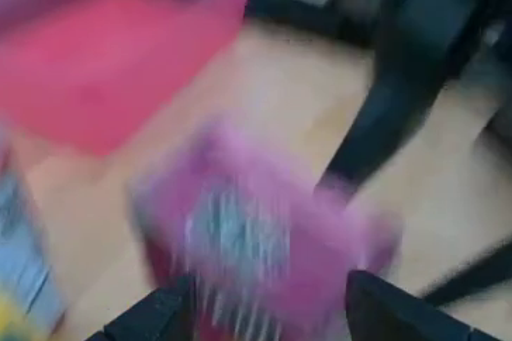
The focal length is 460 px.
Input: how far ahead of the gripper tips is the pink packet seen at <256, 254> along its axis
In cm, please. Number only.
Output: 1.6
